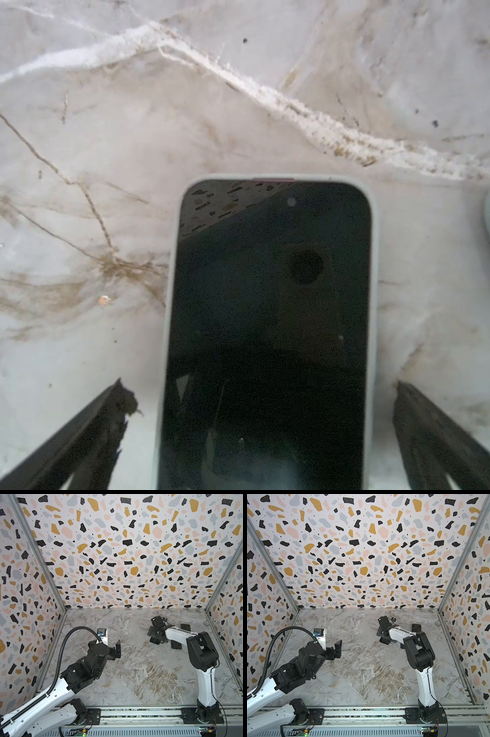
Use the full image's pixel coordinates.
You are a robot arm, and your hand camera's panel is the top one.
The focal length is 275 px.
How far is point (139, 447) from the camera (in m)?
0.111
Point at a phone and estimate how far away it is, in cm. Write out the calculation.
Pixel: (269, 318)
Edges: (165, 329), (376, 340)
Span in the image = √((376 − 165)² + (340 − 329)²) = 211 px
True span ≈ 7.6 cm
Distance from the camera = focal length × true span ÷ span in the image = 275 × 7.6 ÷ 211 = 9.9 cm
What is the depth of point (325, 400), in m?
0.094
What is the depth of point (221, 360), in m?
0.100
